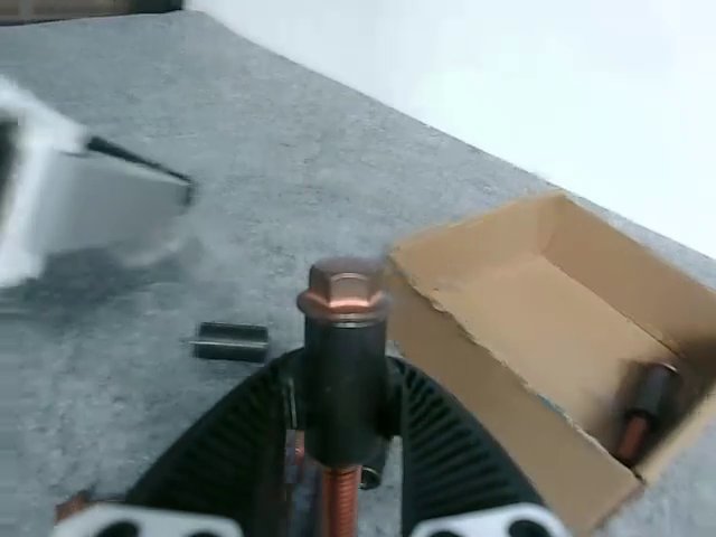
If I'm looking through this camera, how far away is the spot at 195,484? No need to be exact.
82 millimeters
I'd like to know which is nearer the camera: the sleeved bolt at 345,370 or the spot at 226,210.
the sleeved bolt at 345,370
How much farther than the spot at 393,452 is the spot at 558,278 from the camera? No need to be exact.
129 millimeters
